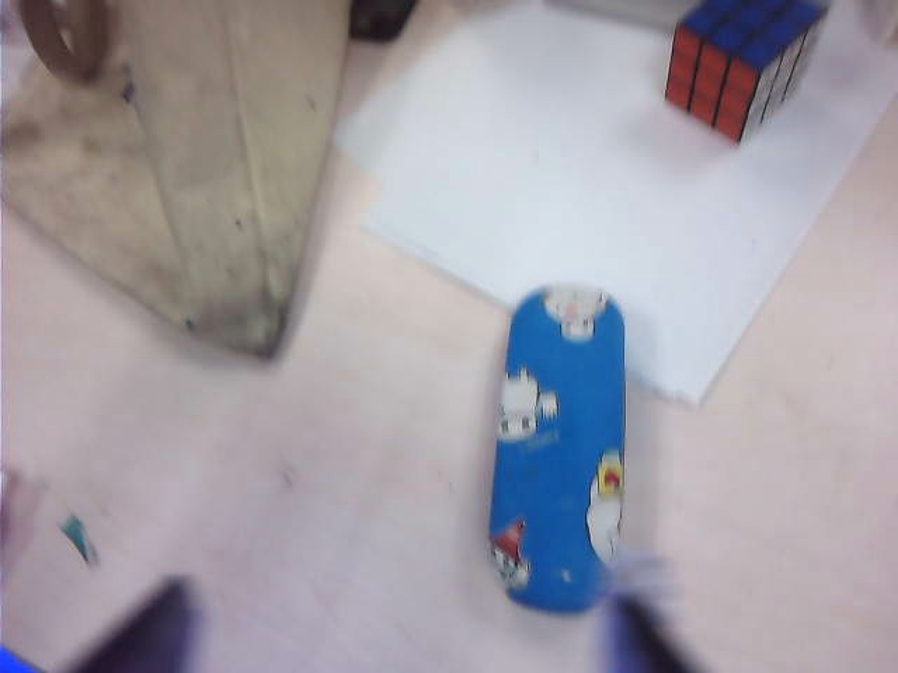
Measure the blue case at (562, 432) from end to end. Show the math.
True size ≈ 15.8 cm
Edge pixels: (547, 609), (575, 288)
Size in the image = √((575 - 547)² + (609 - 288)²) = 322 px
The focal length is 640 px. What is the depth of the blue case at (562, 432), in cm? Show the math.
Depth = focal length × true size / size in the image = 640 × 15.8 / 322 = 31.4 cm
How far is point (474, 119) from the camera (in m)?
0.44
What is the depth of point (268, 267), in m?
0.39
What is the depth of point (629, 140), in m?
0.41
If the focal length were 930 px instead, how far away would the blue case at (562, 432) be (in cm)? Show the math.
Depth = focal length × true size / size in the image = 930 × 15.8 / 322 = 45.6 cm
